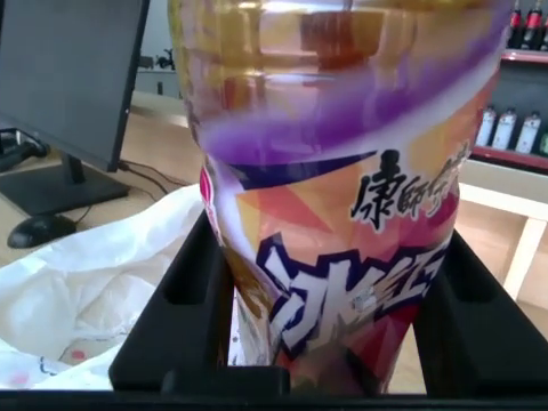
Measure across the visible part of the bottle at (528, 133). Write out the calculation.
Real size ~ 19.0 cm
Edge pixels: (522, 152), (536, 110)
Apparent size = sqrt((536 - 522)**2 + (152 - 110)**2) = 44 px
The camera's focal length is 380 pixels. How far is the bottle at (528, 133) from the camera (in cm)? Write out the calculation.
Depth = focal length * real size / apparent size = 380 * 19.0 / 44 = 164.1 cm
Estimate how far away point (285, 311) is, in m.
0.083
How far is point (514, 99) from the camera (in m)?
1.803
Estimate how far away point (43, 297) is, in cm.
39.8
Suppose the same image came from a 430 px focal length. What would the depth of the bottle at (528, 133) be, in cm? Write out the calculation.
Depth = focal length * real size / apparent size = 430 * 19.0 / 44 = 185.7 cm
